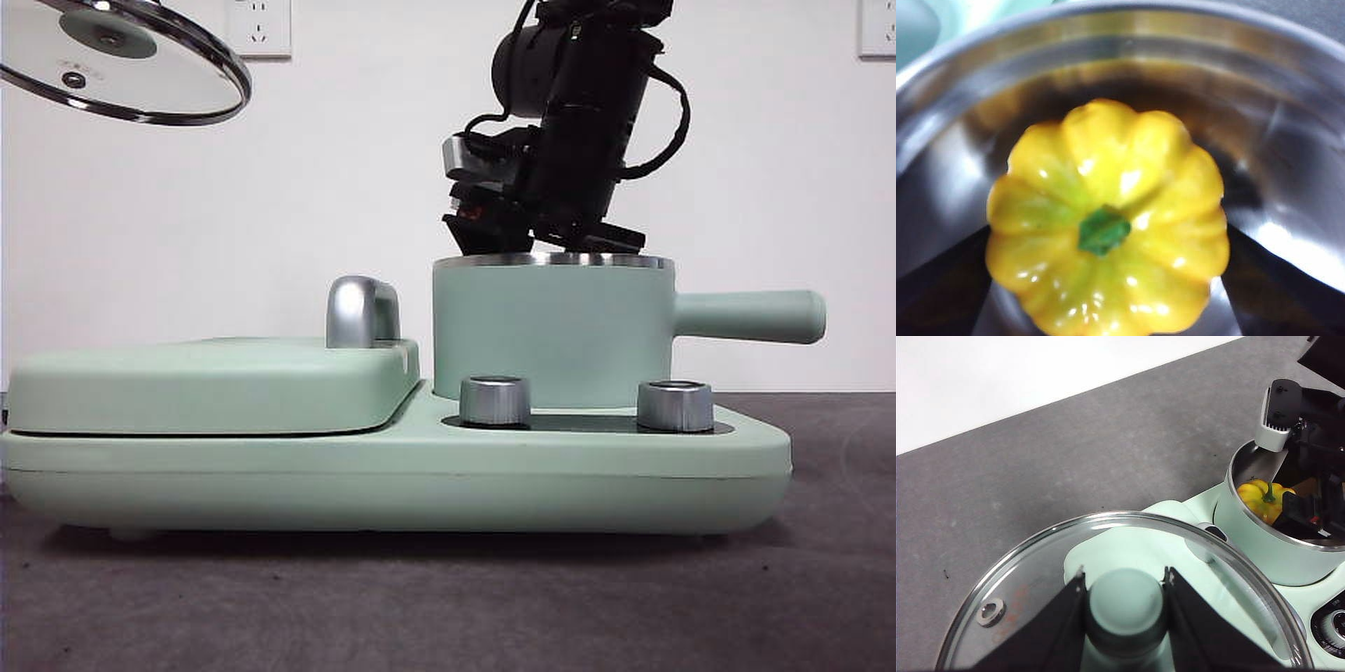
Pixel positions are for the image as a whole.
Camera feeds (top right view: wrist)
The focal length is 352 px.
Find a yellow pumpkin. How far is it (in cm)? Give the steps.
Position in the image: (1108, 221)
Edge pixels: (987, 218), (1224, 218)
Apparent size = 1224 - 987 = 237 px
True size ≈ 6.8 cm
Distance = focal length * true size / apparent size = 352 * 6.8 / 237 = 10.1 cm
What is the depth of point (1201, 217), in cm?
9.8
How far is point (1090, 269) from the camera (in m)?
0.097
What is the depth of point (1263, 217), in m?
0.140
